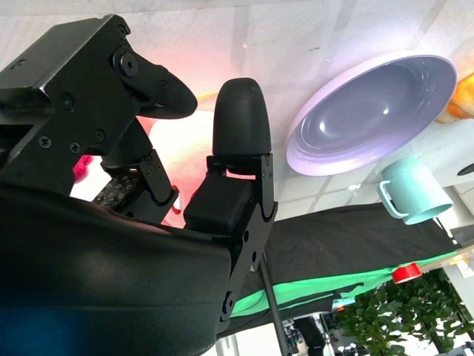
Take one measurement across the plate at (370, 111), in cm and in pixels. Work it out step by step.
Actual size ≈ 18.7 cm
Opposite edges: (286, 141), (456, 84)
Size in the image = √((456 - 286)² + (141 - 84)²) = 179 px
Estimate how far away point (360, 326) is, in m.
3.712
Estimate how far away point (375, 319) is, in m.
3.705
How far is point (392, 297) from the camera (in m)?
3.769
